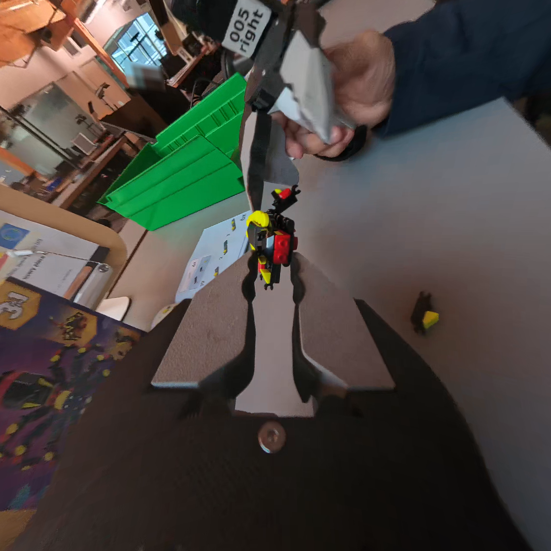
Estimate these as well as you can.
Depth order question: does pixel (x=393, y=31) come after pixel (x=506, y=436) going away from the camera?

Yes.

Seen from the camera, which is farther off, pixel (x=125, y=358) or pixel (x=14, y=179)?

Pixel (x=14, y=179).

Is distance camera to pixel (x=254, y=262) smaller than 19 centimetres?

Yes.

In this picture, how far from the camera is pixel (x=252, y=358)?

7.9 centimetres.

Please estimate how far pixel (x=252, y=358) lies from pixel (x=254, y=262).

5.6 centimetres.

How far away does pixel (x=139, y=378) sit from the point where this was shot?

6.5 centimetres.

